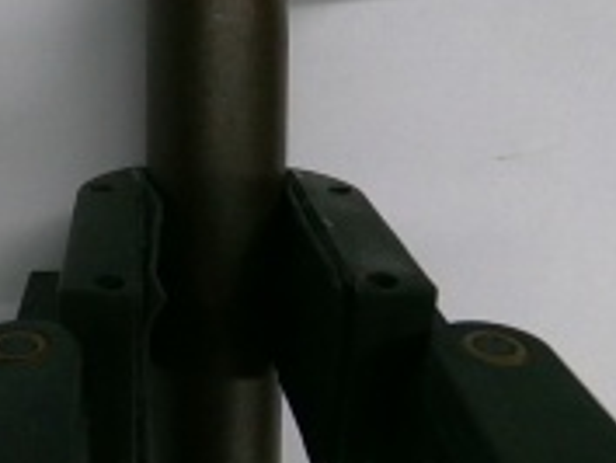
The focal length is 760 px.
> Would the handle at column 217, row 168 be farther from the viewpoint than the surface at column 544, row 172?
no
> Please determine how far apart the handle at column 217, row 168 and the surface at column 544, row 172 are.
8.6 cm
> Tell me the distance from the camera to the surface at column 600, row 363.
16.7 cm
